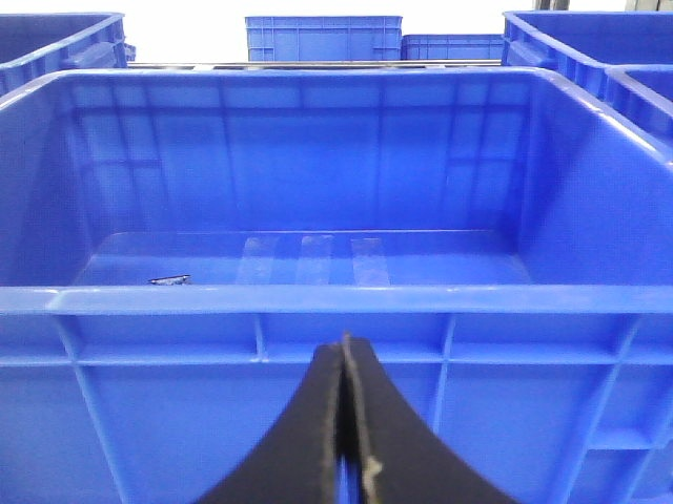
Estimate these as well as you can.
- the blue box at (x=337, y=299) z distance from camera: 15.9 centimetres
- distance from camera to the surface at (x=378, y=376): 9.5 centimetres
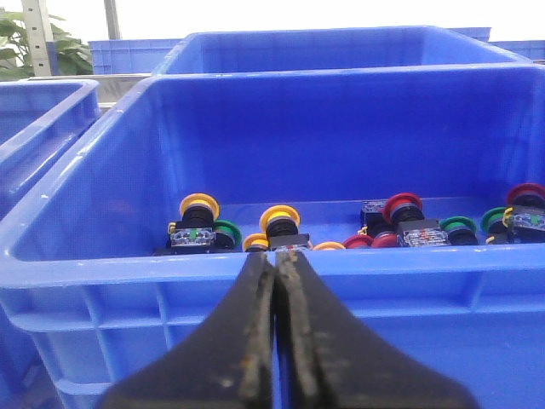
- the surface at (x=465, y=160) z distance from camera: 47.7 centimetres
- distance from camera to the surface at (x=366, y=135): 45.3 centimetres
